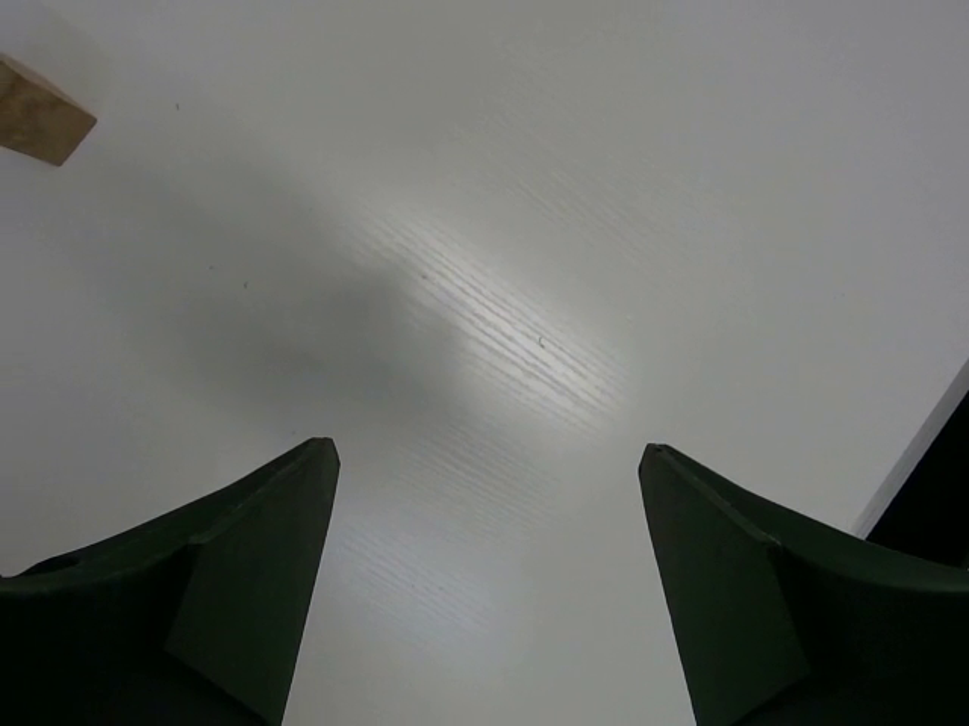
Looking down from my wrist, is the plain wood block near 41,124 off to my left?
Yes
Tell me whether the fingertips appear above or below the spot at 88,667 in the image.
Above
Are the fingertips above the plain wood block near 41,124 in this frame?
No
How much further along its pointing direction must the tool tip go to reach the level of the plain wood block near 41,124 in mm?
166 mm
